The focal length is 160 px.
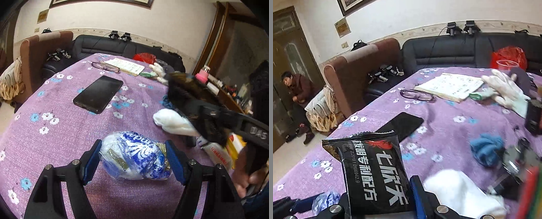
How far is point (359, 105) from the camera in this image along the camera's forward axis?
4.808 feet

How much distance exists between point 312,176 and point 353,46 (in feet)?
7.32

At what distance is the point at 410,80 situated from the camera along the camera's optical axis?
645 millimetres

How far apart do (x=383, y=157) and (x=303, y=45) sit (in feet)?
11.38

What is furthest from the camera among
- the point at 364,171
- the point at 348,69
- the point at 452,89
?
the point at 348,69

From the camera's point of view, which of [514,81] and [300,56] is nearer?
[514,81]

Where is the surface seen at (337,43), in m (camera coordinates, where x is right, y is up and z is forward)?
(-1.170, 1.217, 2.380)

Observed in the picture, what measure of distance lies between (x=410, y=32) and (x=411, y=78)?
135.2cm

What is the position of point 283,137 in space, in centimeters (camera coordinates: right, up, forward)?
(-235.1, -44.0, 223.9)

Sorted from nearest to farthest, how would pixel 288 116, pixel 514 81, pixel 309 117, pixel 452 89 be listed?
1. pixel 514 81
2. pixel 452 89
3. pixel 309 117
4. pixel 288 116

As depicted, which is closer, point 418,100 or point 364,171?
point 364,171

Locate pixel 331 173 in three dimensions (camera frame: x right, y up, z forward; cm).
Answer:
(-15.3, -12.6, 27.0)

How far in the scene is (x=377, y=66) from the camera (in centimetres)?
159.2

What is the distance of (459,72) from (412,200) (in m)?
0.59

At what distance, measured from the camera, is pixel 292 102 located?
2.42 metres

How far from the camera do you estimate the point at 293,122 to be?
8.014ft

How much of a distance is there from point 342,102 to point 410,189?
144.1cm

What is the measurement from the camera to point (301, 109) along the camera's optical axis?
2.03m

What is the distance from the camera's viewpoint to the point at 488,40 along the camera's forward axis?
1184 millimetres

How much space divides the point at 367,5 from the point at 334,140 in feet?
7.37

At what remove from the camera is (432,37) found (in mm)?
1520

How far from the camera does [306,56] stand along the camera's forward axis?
2594mm

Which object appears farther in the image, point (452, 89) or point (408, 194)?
point (452, 89)
